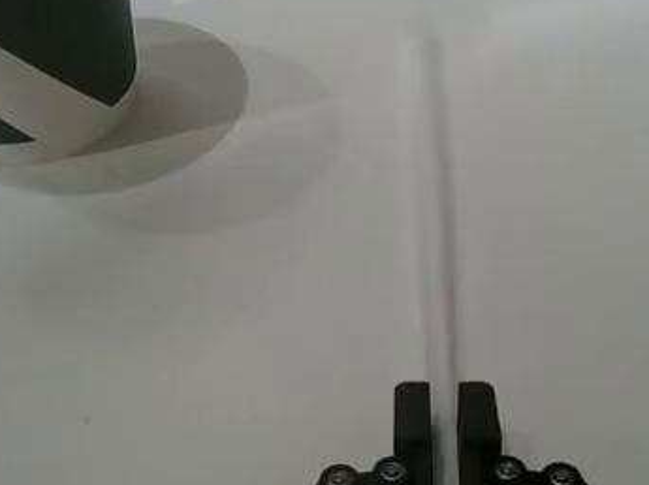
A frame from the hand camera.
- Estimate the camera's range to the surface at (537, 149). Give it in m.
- Around 0.241 metres.
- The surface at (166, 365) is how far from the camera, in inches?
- Around 7.5 inches.
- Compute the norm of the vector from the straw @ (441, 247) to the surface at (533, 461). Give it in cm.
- Around 6.7 centimetres.
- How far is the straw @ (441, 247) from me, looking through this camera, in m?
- Around 0.214 metres.
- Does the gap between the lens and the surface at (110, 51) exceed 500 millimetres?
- No.
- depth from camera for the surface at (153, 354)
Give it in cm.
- Around 19.4 centimetres.
